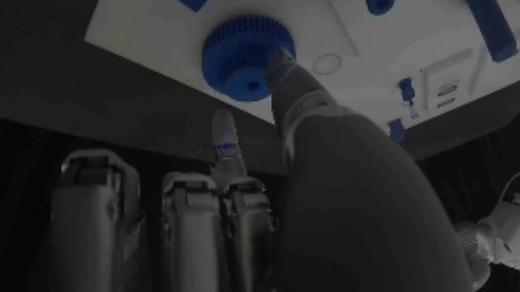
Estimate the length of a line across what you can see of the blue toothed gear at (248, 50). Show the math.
True size: about 4.6 cm
Endpoints: (221, 91), (269, 20)
Apparent size = sqrt((269 - 221)^2 + (91 - 20)^2) = 86 px
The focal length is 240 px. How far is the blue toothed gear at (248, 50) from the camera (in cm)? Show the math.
Depth = focal length * true size / apparent size = 240 * 4.6 / 86 = 12.8 cm
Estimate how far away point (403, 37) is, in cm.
14.3
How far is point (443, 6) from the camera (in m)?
0.115
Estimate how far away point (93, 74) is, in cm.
13.5
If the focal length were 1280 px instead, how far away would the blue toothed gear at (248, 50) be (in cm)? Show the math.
Depth = focal length * true size / apparent size = 1280 * 4.6 / 86 = 68.5 cm
